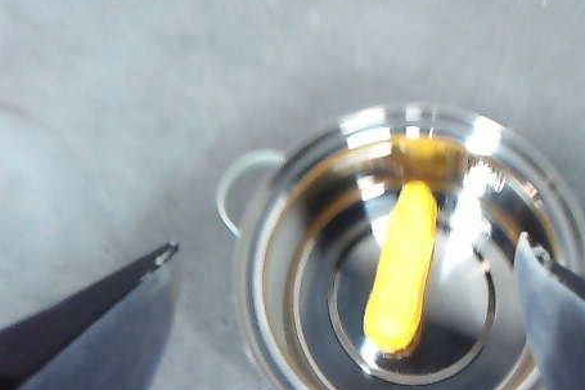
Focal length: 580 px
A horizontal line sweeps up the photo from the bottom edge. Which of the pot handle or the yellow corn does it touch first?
the yellow corn
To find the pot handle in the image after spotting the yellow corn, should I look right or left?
left
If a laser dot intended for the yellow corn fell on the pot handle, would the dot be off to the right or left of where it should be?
left
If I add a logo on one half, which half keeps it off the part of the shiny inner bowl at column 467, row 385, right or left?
left
